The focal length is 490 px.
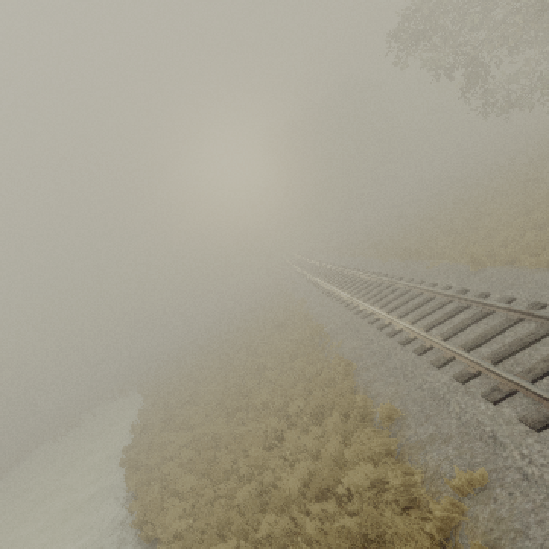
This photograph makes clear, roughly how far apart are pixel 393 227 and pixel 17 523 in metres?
33.3

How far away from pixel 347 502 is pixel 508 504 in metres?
3.44

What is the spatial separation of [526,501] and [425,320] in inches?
324

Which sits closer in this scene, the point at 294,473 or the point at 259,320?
the point at 294,473

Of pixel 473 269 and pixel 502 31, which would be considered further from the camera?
pixel 502 31

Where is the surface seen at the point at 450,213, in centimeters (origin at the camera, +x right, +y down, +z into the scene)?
(1009, -349, 3092)

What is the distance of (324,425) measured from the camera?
40.9 feet

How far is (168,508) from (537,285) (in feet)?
36.6

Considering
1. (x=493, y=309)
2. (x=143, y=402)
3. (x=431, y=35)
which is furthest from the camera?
(x=143, y=402)

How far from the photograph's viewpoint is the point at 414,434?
9.28 m

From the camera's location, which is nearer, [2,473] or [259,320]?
[259,320]

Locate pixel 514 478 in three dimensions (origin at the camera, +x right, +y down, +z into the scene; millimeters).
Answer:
(3094, 2705, 6846)

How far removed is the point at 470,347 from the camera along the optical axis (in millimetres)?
10880

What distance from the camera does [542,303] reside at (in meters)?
11.0

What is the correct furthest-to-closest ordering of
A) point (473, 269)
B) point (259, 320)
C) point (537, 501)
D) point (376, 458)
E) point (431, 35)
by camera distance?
point (259, 320) → point (431, 35) → point (473, 269) → point (376, 458) → point (537, 501)

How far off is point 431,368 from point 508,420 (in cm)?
327

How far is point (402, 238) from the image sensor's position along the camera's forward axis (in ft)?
105

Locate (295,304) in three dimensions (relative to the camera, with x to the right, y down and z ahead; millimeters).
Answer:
(1223, 2138, 33568)

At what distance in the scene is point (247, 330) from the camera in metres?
34.0

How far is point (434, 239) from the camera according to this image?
25816 millimetres
